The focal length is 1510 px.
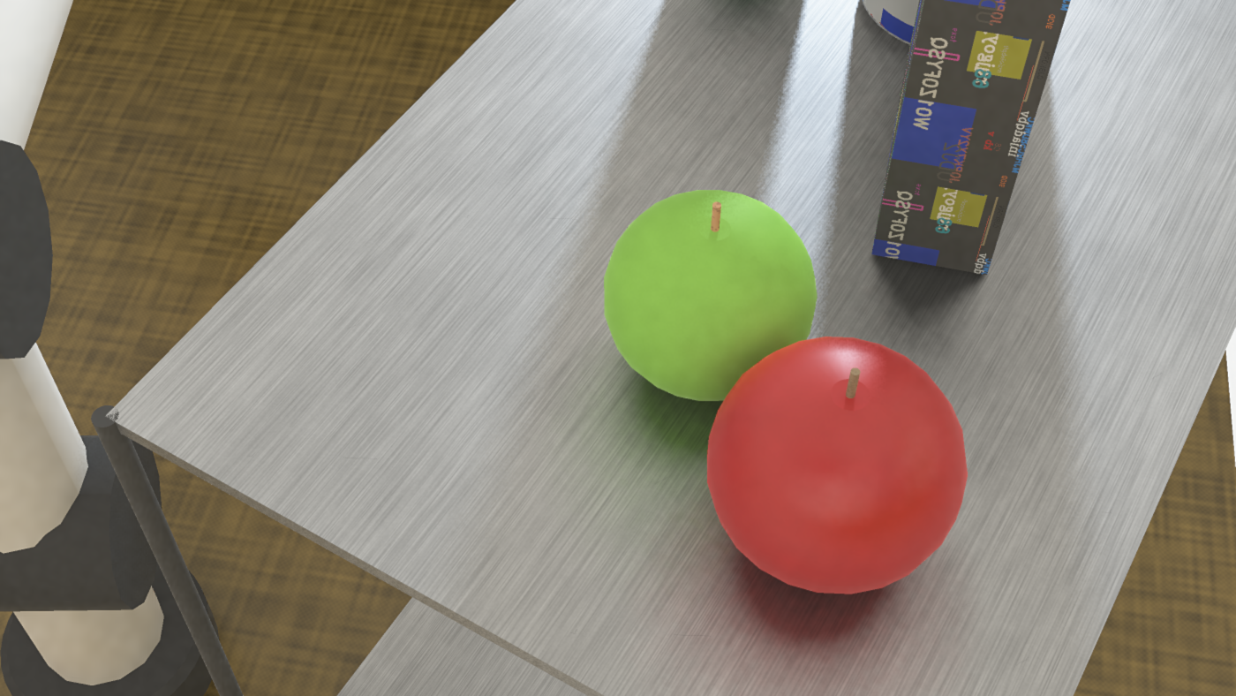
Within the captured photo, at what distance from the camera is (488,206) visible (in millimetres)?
530

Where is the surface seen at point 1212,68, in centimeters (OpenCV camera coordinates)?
(22.7, -10.7, 57.7)

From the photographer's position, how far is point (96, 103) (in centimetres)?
99.9

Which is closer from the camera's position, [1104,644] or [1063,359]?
[1063,359]

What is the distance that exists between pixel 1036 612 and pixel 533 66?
0.910 feet

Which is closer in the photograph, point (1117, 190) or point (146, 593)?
point (1117, 190)

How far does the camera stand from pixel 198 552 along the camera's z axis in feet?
2.593

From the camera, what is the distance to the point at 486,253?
51.7 centimetres

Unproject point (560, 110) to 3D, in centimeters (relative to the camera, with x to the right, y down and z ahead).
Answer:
(-2.1, -8.8, 56.0)

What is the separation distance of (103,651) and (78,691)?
0.113 feet

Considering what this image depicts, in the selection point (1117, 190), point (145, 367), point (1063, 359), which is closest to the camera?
point (1063, 359)

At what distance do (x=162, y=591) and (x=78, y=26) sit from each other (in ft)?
1.594

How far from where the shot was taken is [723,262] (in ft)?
1.432

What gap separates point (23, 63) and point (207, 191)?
1.163 feet

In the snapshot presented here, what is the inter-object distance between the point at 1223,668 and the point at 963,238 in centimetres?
37.1

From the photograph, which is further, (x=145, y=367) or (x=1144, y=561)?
(x=145, y=367)

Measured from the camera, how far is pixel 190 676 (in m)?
0.716

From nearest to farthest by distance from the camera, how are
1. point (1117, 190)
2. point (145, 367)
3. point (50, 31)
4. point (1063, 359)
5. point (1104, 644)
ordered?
point (1063, 359) → point (1117, 190) → point (50, 31) → point (1104, 644) → point (145, 367)

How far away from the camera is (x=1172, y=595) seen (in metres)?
0.778

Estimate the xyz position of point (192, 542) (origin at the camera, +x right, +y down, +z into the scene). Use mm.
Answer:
(-224, 103, 794)

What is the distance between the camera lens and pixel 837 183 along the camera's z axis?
538mm

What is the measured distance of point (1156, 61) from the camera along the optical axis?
579mm

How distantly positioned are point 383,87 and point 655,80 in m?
0.478
